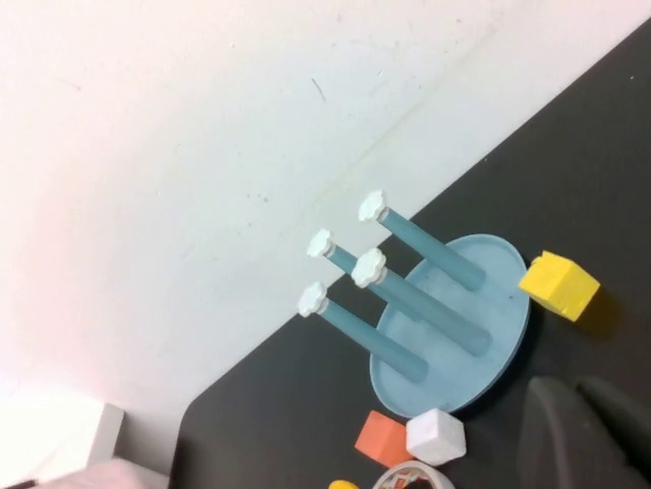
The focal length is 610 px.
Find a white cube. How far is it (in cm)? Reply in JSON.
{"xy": [434, 433], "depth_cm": 35.3}
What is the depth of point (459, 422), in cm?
37.4
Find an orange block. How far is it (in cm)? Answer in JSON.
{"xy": [382, 437], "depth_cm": 39.6}
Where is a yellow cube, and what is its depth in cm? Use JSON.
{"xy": [554, 280], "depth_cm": 34.6}
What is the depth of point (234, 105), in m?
0.49
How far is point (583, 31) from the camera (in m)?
0.44
